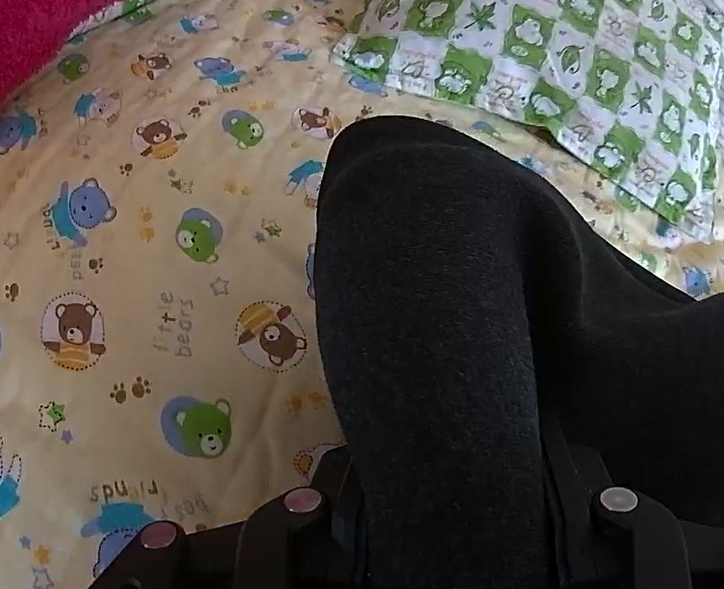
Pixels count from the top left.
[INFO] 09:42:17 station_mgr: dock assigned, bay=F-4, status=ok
Need the closer of the green checked pillow at (551, 46) and the dark pants at (440, 382) to the camera. The dark pants, by the look of it.
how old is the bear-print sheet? Can't tell from a photo
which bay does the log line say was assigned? F-4
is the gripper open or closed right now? Open, around the dark fabric
quick q: the spot at (378, 228) under 10 in from the cam? yes
In terms of distance from the camera, by what margin does the spot at (262, 67) exceed the bed at (73, 318)? 4.8 in farther.
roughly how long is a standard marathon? A marathon is about 42.2 km, or 26.2 miles.
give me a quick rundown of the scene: A dark piece of clothing or fabric is between the black gripper fingers, over a pale yellow sheet printed with cartoon bears. A green-and-white checked cloth item, maybe a pillow, is at the top right, and something fuzzy and pink is in the top left corner.
